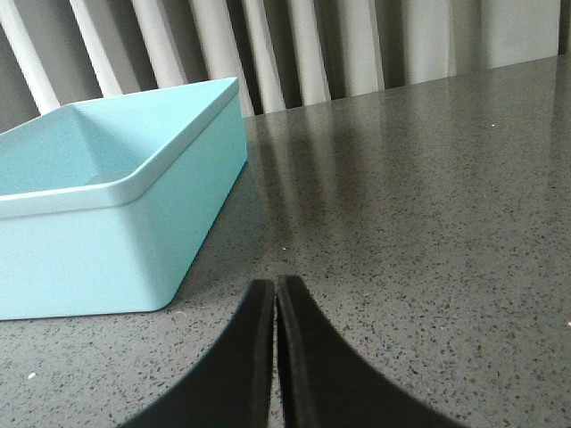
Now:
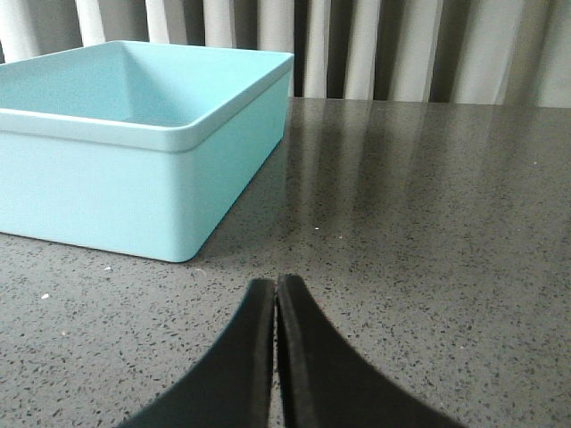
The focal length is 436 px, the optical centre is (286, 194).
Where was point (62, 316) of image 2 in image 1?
[49, 392]
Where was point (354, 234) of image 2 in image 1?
[326, 239]
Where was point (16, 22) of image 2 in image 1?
out of view
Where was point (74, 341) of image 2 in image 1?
[64, 415]
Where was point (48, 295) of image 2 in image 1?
[34, 374]
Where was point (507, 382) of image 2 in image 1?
[489, 352]
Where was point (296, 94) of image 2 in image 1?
[257, 112]
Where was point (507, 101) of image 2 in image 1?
[460, 70]
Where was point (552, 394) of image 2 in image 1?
[535, 354]
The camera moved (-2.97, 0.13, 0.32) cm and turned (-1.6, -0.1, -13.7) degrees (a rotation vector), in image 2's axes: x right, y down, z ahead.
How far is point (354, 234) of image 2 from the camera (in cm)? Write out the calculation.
Match in image 1: (326, 239)
Lens distortion: small
With the camera's turn undone = (326, 239) rotated by (1.6, 0.1, 13.7) degrees = (316, 235)
Disparity in x = 316 - 354 = -38 px
Pixels from centre = 316 - 286 = 30 px
Depth = (focal length * move right - pixels from centre * move ahead) / disparity = (436 * (-2.97) - 30 * 0.32) / (-38) = (-1294.92 - 9.6) / (-38) = -1304.52 / (-38) = 34.3 cm
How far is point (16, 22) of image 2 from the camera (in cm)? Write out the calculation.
Match in image 1: out of view, so can't triangulate
Estimated depth: about 70.5 cm
